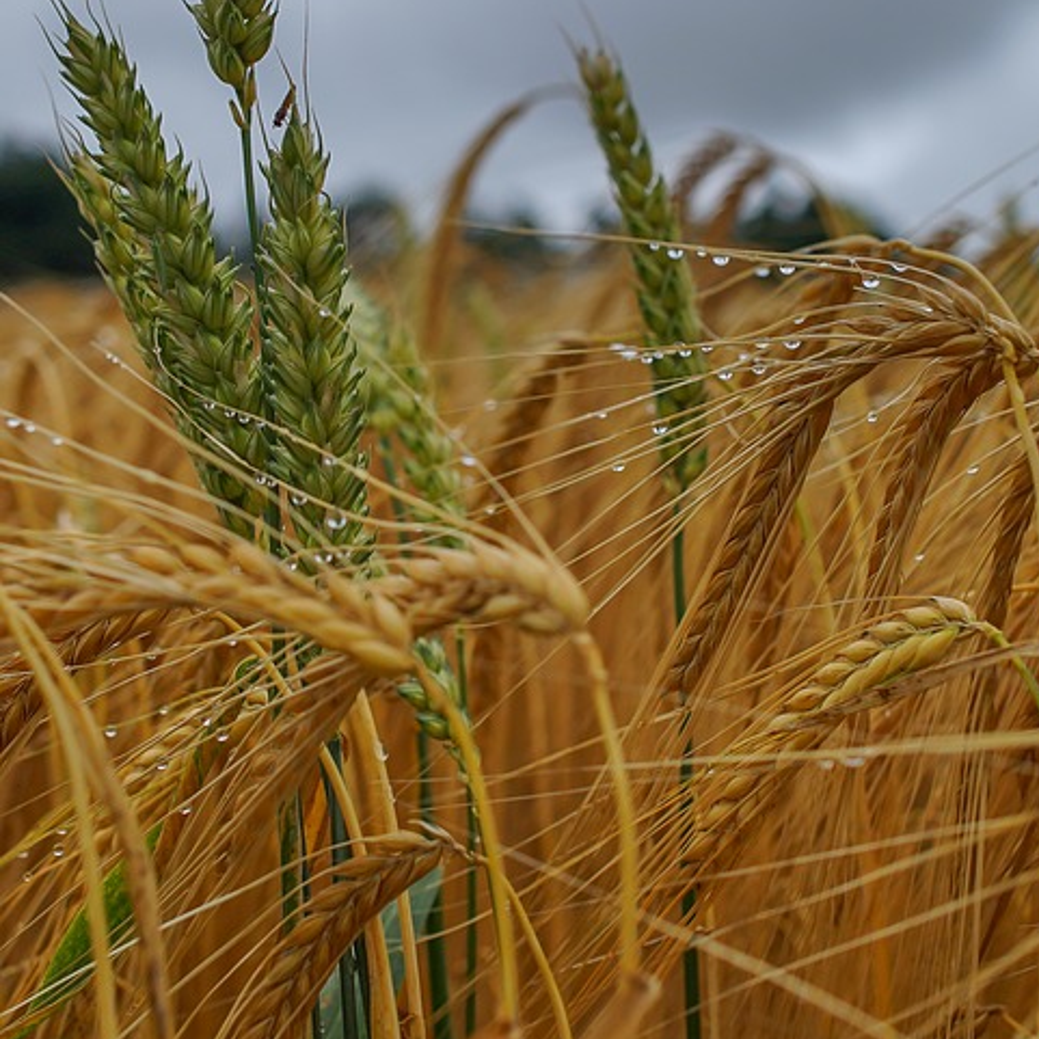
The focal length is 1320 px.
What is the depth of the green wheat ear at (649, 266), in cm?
45.2
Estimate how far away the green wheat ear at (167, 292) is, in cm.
24.3
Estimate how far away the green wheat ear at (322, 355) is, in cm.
23.9
